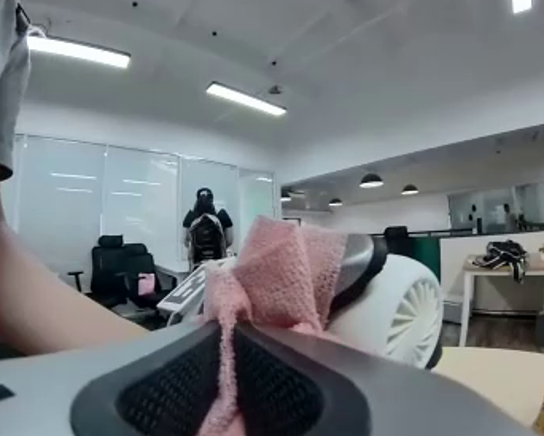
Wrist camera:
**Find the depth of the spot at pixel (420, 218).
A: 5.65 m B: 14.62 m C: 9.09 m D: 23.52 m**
A

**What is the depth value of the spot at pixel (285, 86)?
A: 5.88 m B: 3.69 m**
B

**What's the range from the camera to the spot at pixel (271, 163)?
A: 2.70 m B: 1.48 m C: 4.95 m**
C

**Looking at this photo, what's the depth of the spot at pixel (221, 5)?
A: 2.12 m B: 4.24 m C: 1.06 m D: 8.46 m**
A

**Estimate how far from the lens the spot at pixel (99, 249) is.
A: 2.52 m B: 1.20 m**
A

